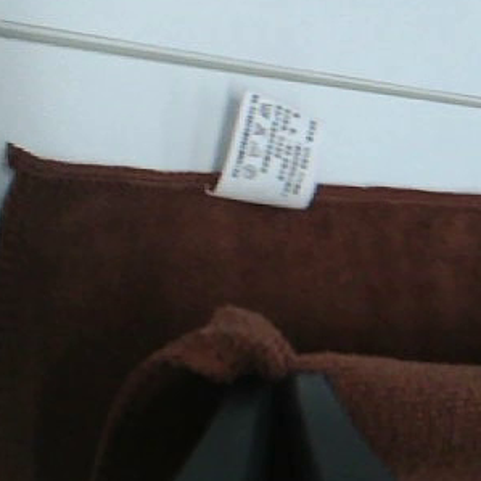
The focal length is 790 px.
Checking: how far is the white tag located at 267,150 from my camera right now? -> 0.215m
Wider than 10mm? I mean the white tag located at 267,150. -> yes
